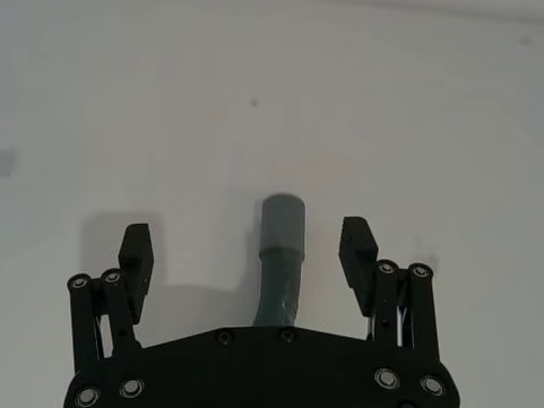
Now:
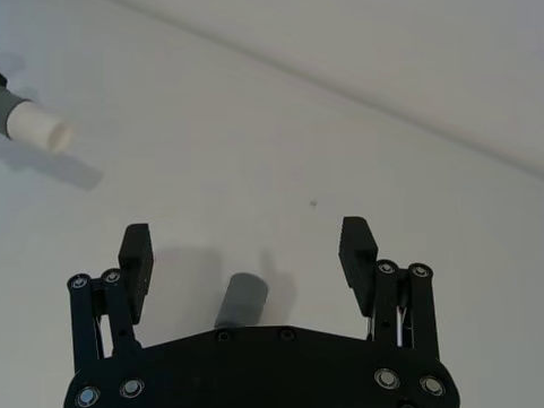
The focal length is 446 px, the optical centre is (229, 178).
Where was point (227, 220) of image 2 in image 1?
[172, 154]
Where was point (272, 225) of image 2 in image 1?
[219, 142]
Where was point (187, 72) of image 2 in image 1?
[59, 12]
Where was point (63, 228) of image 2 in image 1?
out of view
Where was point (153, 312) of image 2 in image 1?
hidden
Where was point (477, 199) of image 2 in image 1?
[400, 53]
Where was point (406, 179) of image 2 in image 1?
[330, 54]
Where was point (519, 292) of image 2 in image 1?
[464, 125]
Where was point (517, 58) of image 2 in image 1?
out of view
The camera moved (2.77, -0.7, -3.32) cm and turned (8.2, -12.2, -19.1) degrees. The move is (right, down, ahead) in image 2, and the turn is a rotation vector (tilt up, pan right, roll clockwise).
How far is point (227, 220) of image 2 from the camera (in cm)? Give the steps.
In image 1: (172, 154)
Lens distortion: small
With the camera's turn undone = (172, 154) rotated by (-8.2, 12.2, 19.1) degrees = (266, 215)
Disparity in x = 266 - 227 = 39 px
Pixels from centre = 266 - 229 = 37 px
Depth = (focal length · move right - pixels from centre · move ahead) / disparity = (446 · 2.77 - 37 · (-3.32)) / 39 = (1235.42 - (-122.84)) / 39 = 1358.26 / 39 = 34.8 cm
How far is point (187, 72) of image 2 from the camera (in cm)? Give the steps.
In image 1: (59, 12)
Lens distortion: small
With the camera's turn undone = (59, 12) rotated by (-8.2, 12.2, 19.1) degrees = (212, 59)
Disparity in x = 212 - 187 = 25 px
Pixels from centre = 212 - 229 = -17 px
Depth = (focal length · move right - pixels from centre · move ahead) / disparity = (446 · 2.77 - (-17) · (-3.32)) / 25 = (1235.42 - 56.44) / 25 = 1178.98 / 25 = 47.2 cm
